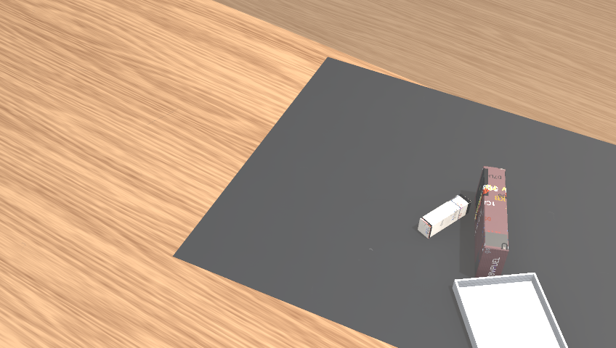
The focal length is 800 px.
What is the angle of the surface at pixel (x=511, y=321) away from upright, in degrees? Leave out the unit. 90
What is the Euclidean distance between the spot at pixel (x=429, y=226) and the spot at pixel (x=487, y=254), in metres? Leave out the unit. 0.069
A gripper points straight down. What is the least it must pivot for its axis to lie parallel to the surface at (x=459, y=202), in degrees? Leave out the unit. 89
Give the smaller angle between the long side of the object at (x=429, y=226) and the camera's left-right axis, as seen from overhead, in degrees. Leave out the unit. 39
